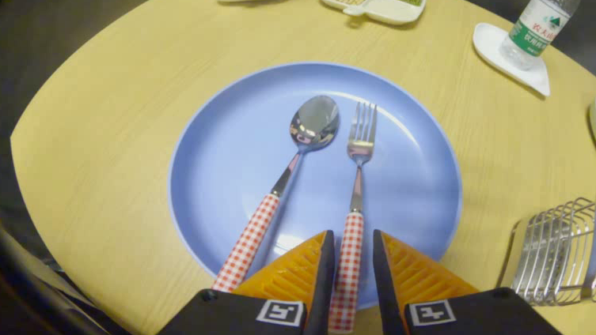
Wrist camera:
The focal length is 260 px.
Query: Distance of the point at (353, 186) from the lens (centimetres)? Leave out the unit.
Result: 19.1
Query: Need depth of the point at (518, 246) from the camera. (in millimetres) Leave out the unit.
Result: 151
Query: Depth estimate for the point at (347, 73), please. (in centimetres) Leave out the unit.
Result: 21.5
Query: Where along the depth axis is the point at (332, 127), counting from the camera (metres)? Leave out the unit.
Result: 0.205
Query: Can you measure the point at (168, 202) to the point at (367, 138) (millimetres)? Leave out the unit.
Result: 163
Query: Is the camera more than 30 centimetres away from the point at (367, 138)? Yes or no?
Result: No.
